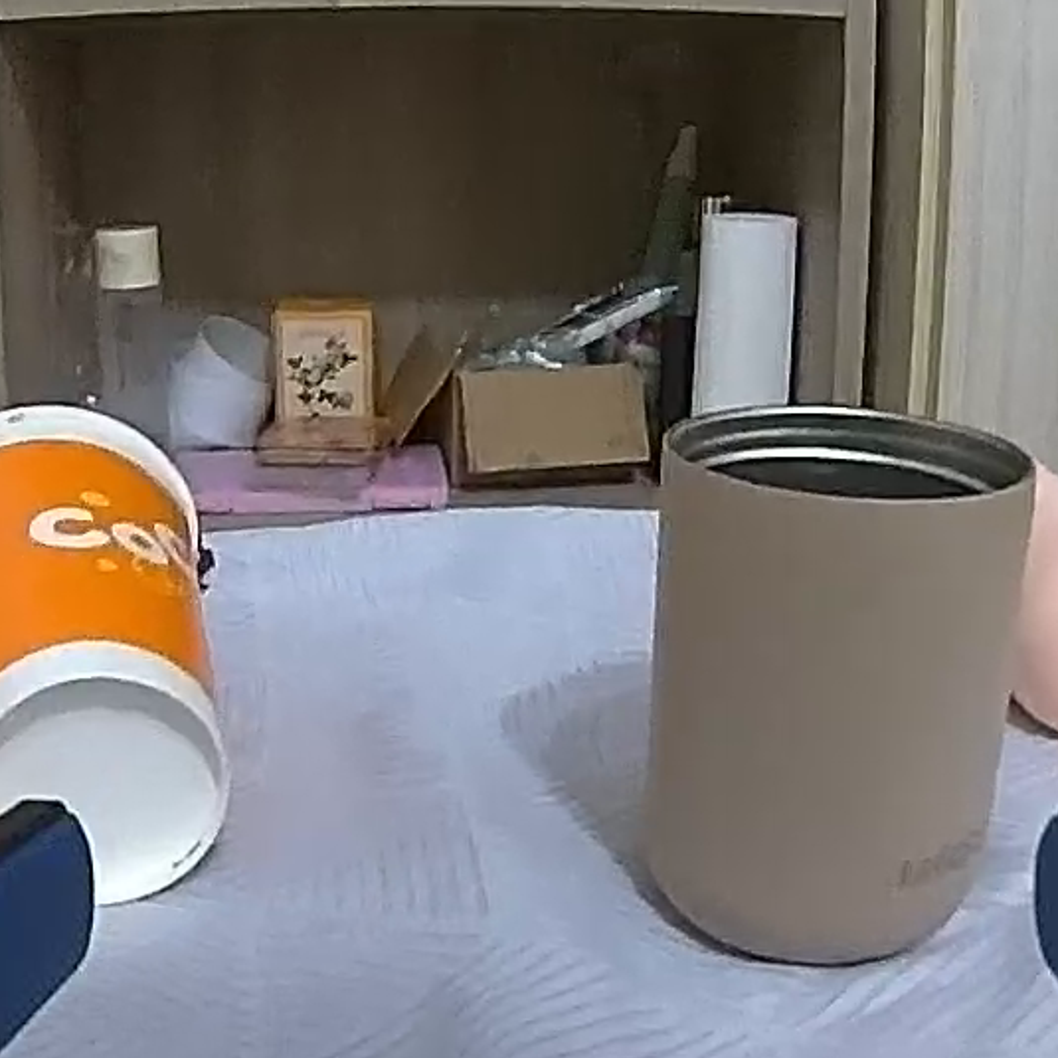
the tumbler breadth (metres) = 0.072
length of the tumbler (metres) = 0.119
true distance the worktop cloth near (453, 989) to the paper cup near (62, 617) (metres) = 0.116
